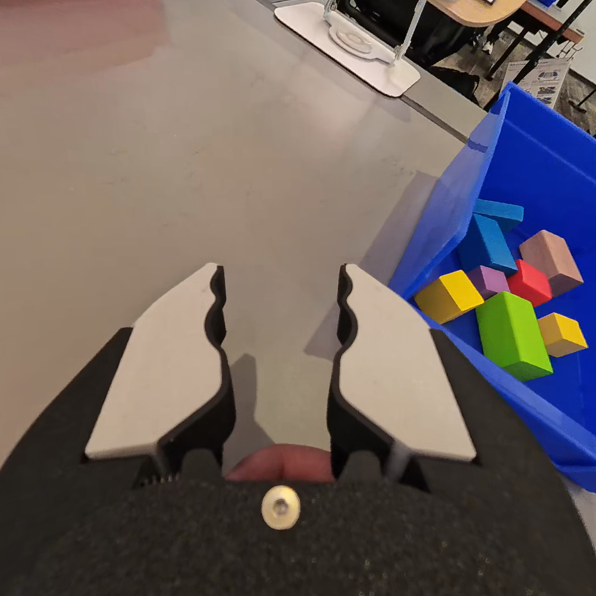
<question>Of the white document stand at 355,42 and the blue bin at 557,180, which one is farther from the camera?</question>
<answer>the white document stand</answer>
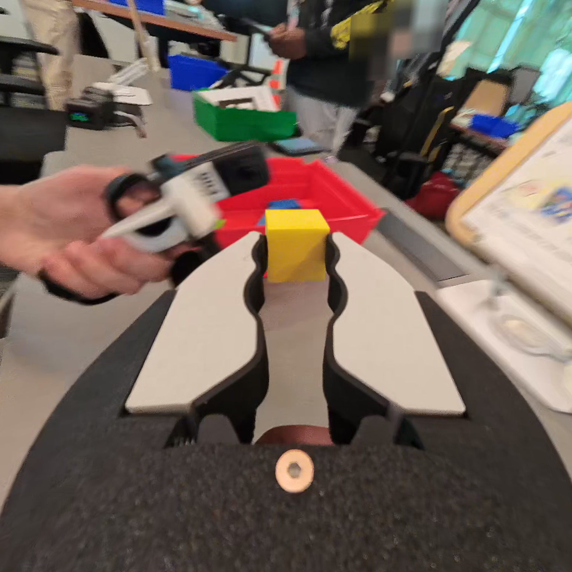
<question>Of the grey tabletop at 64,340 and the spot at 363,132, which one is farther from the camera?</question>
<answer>the spot at 363,132</answer>
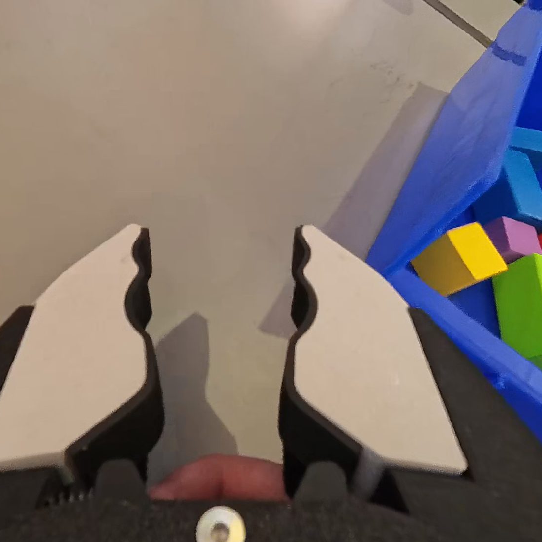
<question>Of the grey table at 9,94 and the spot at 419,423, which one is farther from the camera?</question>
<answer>the grey table at 9,94</answer>
